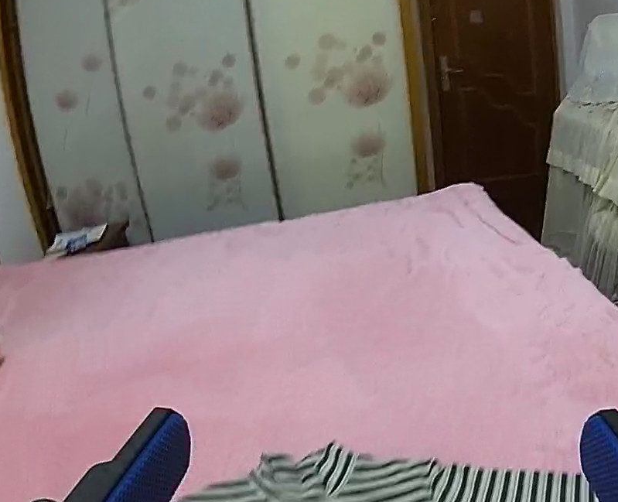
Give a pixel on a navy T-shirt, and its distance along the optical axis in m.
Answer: Can't see any navy T-shirt
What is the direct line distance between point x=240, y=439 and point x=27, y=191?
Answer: 2.30 meters
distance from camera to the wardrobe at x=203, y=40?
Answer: 2.10 meters
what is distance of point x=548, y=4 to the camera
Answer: 2.51 meters
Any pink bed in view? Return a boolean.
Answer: True
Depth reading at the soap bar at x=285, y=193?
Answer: Not in frame
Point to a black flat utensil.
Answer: Not in this picture
